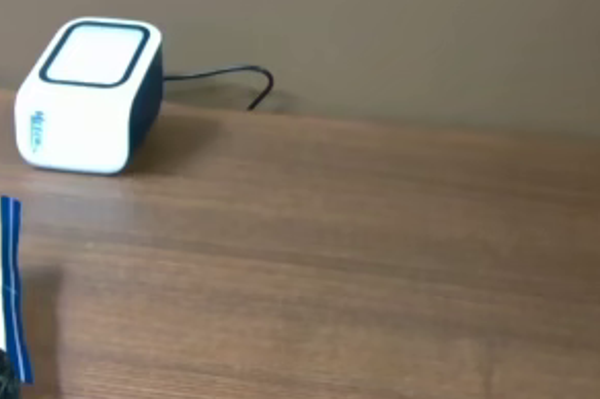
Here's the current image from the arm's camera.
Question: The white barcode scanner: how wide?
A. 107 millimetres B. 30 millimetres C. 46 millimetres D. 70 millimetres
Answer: A

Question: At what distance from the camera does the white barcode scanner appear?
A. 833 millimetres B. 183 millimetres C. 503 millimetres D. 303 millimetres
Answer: C

